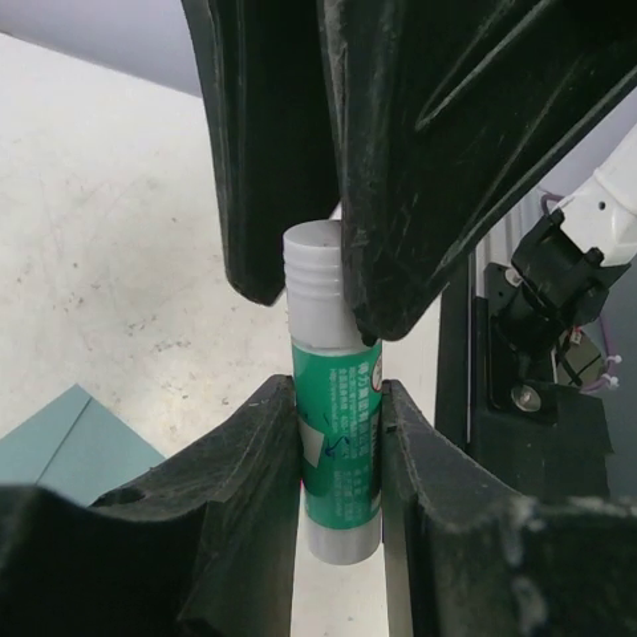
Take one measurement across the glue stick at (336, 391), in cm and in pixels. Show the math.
True size ≈ 1.8 cm
Endpoints: (296, 395), (380, 388)
Size in the image = √((380 - 296)² + (395 - 388)²) = 84 px
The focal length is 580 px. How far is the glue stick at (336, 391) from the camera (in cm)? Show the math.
Distance = focal length · true size / size in the image = 580 · 1.8 / 84 = 12.4 cm
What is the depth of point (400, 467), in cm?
8.9
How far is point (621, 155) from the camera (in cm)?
43.1
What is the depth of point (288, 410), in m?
0.121
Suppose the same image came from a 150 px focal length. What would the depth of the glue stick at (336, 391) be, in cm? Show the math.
Distance = focal length · true size / size in the image = 150 · 1.8 / 84 = 3.2 cm
